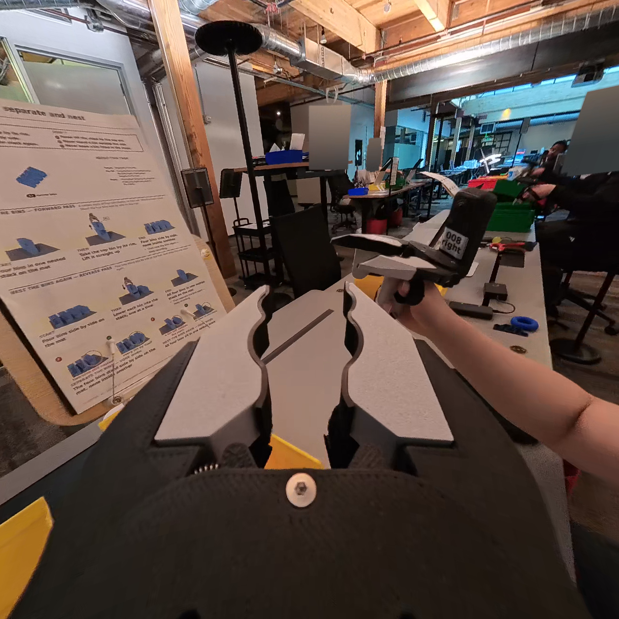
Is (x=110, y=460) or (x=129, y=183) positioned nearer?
(x=110, y=460)

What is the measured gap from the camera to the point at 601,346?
1701 millimetres

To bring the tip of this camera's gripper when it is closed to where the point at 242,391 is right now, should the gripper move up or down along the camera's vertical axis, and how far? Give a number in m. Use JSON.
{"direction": "down", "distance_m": 0.038}

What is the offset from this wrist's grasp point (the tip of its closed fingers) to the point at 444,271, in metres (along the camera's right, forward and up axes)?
(0.156, 0.146, 0.030)

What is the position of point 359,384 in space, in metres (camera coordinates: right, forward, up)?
(0.015, 0.077, -0.022)

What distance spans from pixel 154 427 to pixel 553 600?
0.083 meters

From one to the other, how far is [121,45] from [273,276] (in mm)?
3185

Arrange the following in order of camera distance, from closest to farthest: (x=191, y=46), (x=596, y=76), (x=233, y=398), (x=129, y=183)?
(x=233, y=398), (x=129, y=183), (x=191, y=46), (x=596, y=76)

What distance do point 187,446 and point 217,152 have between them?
19.057 feet

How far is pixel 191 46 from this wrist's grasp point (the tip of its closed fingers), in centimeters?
425.4

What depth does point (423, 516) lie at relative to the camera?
0.047 m

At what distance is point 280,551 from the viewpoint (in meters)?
0.043

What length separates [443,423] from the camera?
0.216 feet

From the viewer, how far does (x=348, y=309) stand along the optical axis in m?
0.119

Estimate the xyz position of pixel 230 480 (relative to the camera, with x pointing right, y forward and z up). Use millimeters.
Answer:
(-16, 52, -34)

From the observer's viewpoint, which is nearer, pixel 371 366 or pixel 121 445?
pixel 121 445

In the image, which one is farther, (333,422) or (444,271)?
(333,422)

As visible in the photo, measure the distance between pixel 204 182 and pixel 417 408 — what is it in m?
2.835

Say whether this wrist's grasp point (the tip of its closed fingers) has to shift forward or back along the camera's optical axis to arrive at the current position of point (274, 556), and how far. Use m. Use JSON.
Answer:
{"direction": "back", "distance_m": 0.110}

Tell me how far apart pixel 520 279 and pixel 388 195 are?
3.323 metres

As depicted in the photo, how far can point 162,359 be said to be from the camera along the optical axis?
45.8cm

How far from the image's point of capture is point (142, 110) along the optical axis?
330.3 cm

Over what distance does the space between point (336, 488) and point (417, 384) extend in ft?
0.128

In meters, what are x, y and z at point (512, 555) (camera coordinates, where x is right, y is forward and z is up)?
(0.035, 0.045, -0.043)

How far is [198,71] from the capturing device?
166.18 inches

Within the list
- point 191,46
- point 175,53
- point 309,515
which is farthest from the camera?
point 191,46

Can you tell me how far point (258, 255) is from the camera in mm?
2660
